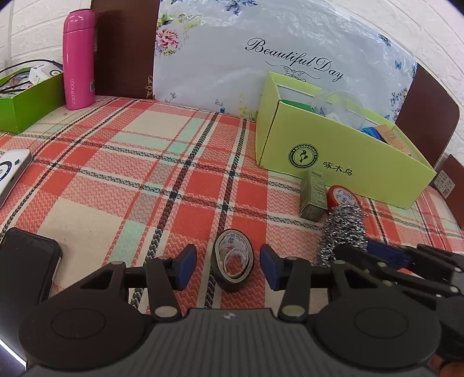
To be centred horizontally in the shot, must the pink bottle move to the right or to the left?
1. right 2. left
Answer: 1
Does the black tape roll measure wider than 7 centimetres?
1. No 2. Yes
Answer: 1
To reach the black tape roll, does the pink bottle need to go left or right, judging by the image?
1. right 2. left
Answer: 1
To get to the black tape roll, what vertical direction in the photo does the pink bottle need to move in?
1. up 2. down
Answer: 2
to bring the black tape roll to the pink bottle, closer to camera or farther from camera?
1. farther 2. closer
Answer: 1
